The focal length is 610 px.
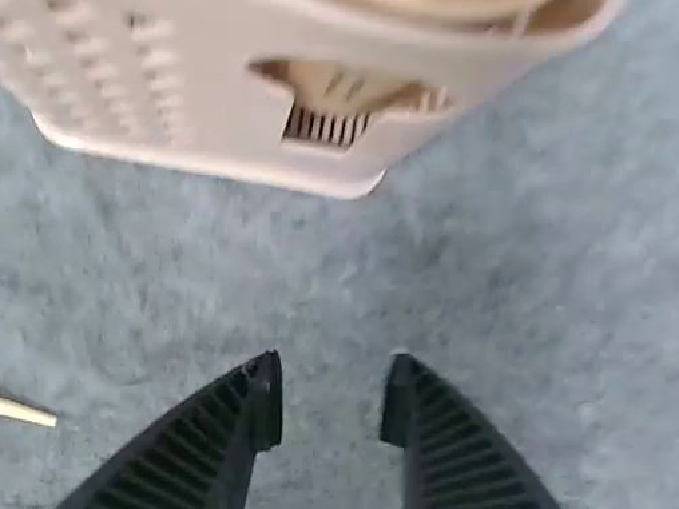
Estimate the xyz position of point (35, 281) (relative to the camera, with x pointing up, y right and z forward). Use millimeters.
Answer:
(-10, -117, 228)

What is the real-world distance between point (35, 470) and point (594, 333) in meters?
0.23

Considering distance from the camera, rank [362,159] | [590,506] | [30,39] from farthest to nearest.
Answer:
[590,506], [362,159], [30,39]

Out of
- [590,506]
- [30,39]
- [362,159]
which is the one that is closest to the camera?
[30,39]

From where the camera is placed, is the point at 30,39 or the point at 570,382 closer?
the point at 30,39

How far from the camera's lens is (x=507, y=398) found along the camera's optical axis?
0.26 m

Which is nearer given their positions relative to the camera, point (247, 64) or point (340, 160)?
point (247, 64)

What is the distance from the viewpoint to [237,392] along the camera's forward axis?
117mm

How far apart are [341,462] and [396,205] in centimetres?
10.9

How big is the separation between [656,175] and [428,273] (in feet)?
0.38

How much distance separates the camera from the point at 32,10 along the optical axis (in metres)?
0.12

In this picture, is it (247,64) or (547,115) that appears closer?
(247,64)

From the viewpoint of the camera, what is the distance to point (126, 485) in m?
0.09

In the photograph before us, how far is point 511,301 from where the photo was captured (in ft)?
0.87

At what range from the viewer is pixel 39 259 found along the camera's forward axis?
0.753ft

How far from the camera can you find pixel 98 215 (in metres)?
0.23

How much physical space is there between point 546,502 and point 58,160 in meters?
0.21

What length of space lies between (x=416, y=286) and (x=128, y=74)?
146mm

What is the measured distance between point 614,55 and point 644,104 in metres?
0.03

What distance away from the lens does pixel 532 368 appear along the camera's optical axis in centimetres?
26.4

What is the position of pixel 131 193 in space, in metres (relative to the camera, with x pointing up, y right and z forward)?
(0.024, -0.083, 0.238)

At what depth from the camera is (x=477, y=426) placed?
0.358ft

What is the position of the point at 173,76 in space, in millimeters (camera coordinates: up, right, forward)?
(45, -42, 153)
